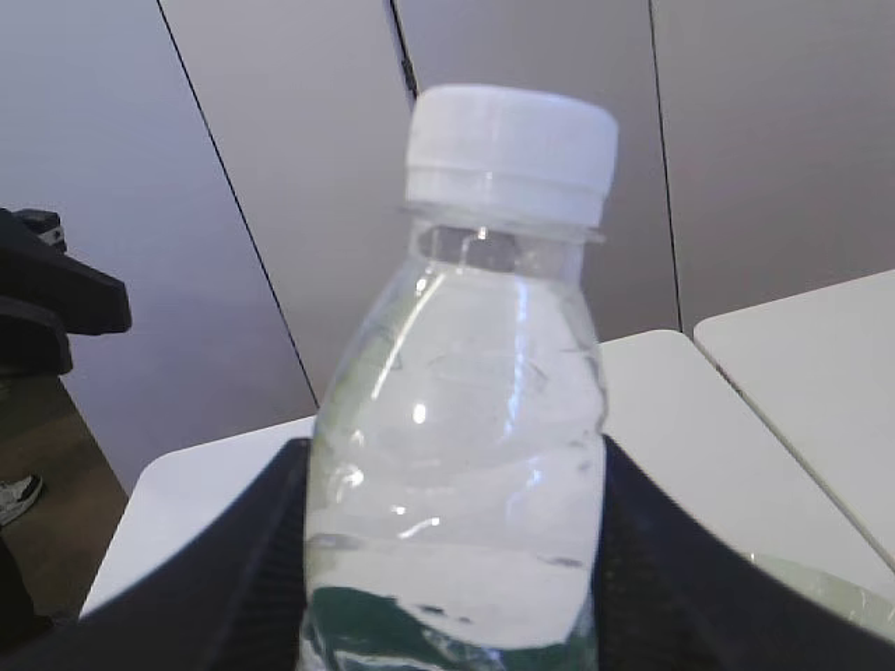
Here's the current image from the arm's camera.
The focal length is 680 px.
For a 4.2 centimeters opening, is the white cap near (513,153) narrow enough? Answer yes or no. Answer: Yes
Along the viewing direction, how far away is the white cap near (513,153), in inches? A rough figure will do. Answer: Around 4 inches
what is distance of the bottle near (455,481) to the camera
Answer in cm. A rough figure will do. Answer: Around 9 centimeters
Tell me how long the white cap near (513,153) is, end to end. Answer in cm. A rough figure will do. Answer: Around 3 centimeters
